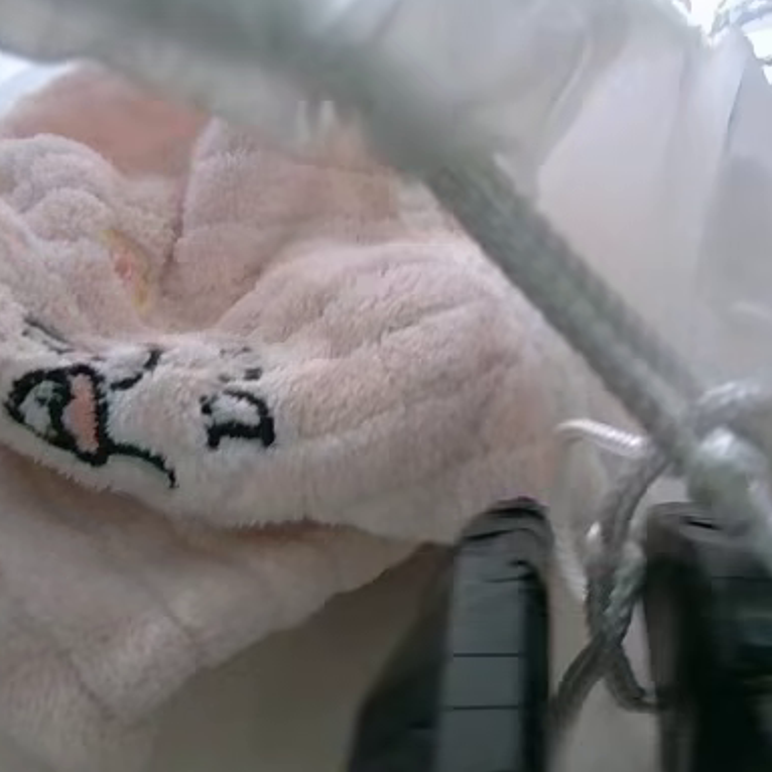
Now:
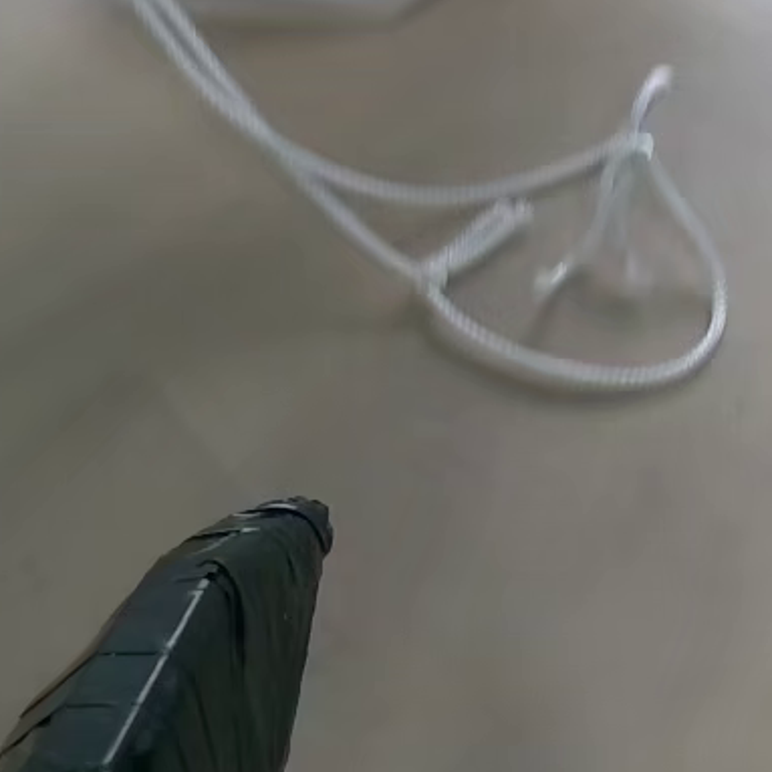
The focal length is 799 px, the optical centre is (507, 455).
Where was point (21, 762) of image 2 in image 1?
on the gripper
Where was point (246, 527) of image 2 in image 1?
on the gripper
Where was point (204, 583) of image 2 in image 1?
on the gripper
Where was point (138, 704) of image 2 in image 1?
on the gripper
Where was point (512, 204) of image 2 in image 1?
out of view
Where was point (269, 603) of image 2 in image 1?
on the gripper
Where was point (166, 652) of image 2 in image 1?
on the gripper
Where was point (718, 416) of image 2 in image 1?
out of view
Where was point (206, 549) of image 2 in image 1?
on the gripper
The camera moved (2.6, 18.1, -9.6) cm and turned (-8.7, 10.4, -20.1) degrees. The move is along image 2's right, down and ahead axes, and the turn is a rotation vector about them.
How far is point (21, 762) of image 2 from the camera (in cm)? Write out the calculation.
In image 1: it moves with the camera, so can't triangulate
Depth: about 5.5 cm
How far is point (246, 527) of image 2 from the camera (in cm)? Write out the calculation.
In image 1: it moves with the camera, so can't triangulate
Depth: about 8.4 cm
